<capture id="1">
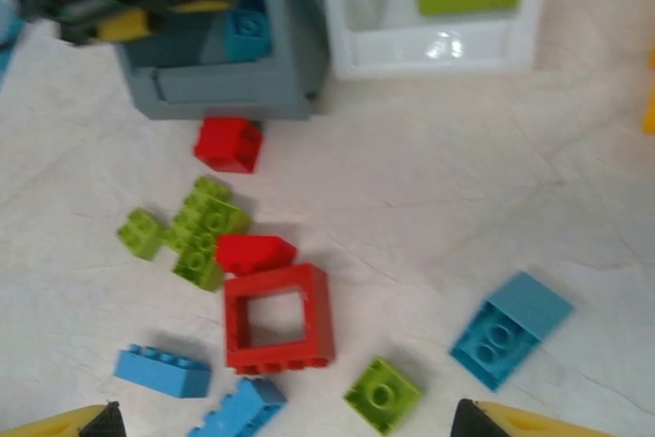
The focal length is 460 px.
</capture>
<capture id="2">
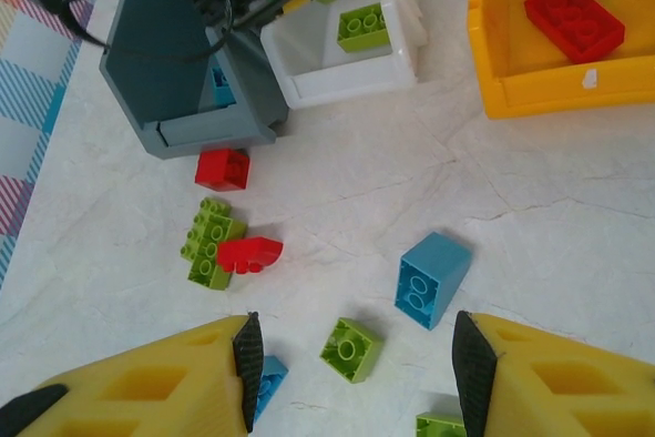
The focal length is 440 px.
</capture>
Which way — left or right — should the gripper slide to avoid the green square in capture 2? Right
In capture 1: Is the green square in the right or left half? Left
